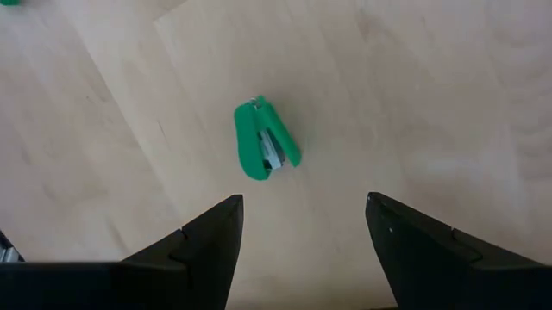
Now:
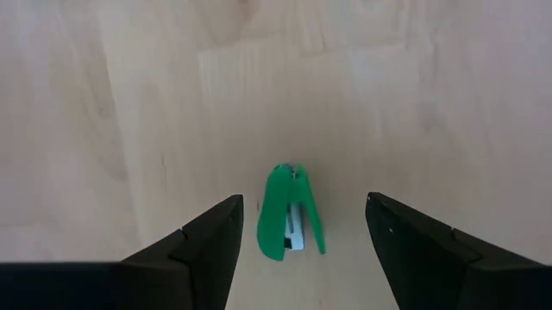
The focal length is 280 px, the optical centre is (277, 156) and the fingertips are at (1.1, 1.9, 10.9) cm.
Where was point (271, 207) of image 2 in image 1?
[244, 139]
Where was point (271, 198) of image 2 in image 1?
[242, 132]
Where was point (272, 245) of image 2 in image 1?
[255, 169]
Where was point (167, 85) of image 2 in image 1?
[141, 58]
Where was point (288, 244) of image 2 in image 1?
[268, 165]
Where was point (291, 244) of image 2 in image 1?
[270, 164]
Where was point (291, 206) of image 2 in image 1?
[261, 133]
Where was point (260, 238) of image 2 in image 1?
[243, 164]
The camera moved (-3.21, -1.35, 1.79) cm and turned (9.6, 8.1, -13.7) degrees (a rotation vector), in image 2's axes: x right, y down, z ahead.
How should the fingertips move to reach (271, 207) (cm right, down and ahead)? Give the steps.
Match in image 1: (244, 139)
Lens distortion: small
Without the rotation = (244, 139) rotated by (-9.6, -8.1, 13.7) degrees = (203, 173)
Disparity in x = 203 - 271 = -68 px
Pixels from centre = 203 - 277 = -74 px
Depth = (focal length * move right - pixels from centre * move ahead) / disparity = (280 * (-3.21) - (-74) * 1.79) / (-68) = (-898.8 - (-132.46)) / (-68) = -766.34 / (-68) = 11.3 cm
Right of the camera = (x - centre x) * depth / focal length = (271 - 277) * 11.3 / 280 = -0.2 cm
Down from the camera = (y - centre y) * depth / focal length = (207 - 156) * 11.3 / 280 = 2.1 cm
From the fingertips = (right, down, depth) - fingertips = (-0.2, 2.1, 11.3) - (1.1, 1.9, 10.9) = (-1.3, 0.2, 0.4) cm
Would the fingertips close on that exact spot? yes
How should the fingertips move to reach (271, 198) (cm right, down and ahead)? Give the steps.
Match in image 1: (242, 132)
Lens distortion: small
Without the rotation = (242, 132) rotated by (-9.6, -8.1, 13.7) degrees = (203, 166)
Disparity in x = 203 - 271 = -68 px
Pixels from centre = 203 - 277 = -74 px
Depth = (focal length * move right - pixels from centre * move ahead) / disparity = (280 * (-3.21) - (-74) * 1.79) / (-68) = (-898.8 - (-132.46)) / (-68) = -766.34 / (-68) = 11.3 cm
Right of the camera = (x - centre x) * depth / focal length = (271 - 277) * 11.3 / 280 = -0.2 cm
Down from the camera = (y - centre y) * depth / focal length = (198 - 156) * 11.3 / 280 = 1.7 cm
From the fingertips = (right, down, depth) - fingertips = (-0.2, 1.7, 11.3) - (1.1, 1.9, 10.9) = (-1.3, -0.2, 0.4) cm
Would the fingertips close on that exact spot? yes
